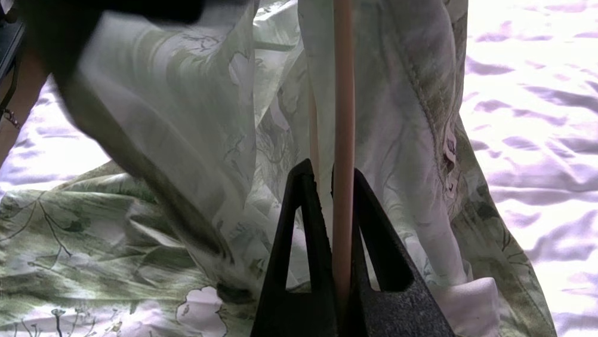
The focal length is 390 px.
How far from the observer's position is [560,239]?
0.353 metres

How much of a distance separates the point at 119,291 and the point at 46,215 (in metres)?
0.097

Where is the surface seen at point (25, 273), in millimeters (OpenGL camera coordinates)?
(-233, -89, -317)

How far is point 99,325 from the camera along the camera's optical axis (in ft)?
0.995

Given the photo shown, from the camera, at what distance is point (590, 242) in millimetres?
350

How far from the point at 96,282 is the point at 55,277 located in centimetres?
3.3

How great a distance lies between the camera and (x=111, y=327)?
0.298 metres

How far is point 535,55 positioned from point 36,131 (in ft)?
2.045

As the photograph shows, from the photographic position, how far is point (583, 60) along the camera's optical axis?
495 millimetres

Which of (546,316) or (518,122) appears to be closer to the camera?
(546,316)

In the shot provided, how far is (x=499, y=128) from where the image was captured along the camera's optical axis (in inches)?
16.83

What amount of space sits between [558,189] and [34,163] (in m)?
0.550

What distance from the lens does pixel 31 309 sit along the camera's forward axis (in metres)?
0.303

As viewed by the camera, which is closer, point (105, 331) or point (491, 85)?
point (105, 331)

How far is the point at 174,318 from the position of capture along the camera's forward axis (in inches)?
11.76

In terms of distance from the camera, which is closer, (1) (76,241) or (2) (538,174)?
(1) (76,241)

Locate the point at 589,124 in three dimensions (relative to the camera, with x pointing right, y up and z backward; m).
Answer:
(0.330, 0.050, -0.435)

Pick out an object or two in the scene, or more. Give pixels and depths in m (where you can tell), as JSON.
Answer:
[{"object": "draped shirt", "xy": [181, 121]}, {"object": "sheet", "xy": [569, 121], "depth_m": 0.436}]
